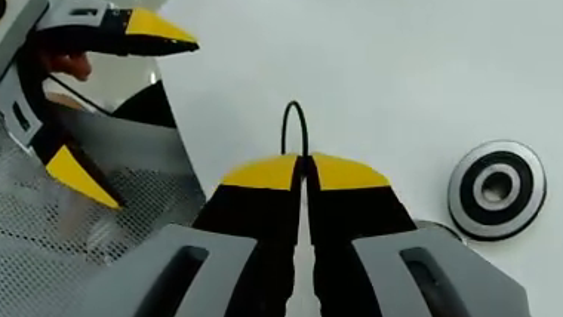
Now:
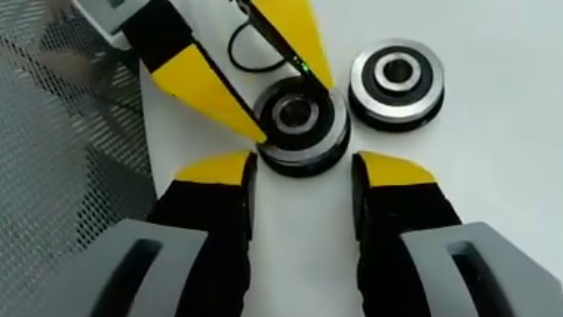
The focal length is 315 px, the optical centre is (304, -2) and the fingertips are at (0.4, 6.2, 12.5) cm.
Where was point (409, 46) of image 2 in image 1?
[498, 151]
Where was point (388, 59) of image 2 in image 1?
[484, 176]
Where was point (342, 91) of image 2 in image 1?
[446, 224]
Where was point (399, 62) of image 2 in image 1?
[496, 176]
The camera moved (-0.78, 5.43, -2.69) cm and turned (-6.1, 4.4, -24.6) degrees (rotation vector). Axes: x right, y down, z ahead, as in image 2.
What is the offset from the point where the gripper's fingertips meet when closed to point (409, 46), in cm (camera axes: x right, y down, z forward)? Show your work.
Same point in image 1: (498, 151)
Lens distortion: too large to triangulate
Estimated depth ≈ 14.0 cm
Right of the camera ≈ 4.9 cm
Down from the camera ≈ 2.3 cm
Offset = (right, down, depth) - fingertips = (4.9, 2.3, 14.0) - (0.4, 6.2, 12.5) = (4.5, -3.9, 1.5) cm
If I closed now, would that point be between the fingertips? no
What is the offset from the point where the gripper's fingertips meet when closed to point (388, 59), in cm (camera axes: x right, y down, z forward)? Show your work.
Same point in image 1: (484, 176)
Lens distortion: too large to triangulate
Estimated depth ≈ 13.4 cm
Right of the camera ≈ 3.7 cm
Down from the camera ≈ 2.7 cm
Offset = (right, down, depth) - fingertips = (3.7, 2.7, 13.4) - (0.4, 6.2, 12.5) = (3.3, -3.5, 0.9) cm
If I closed now, would that point be between the fingertips? no
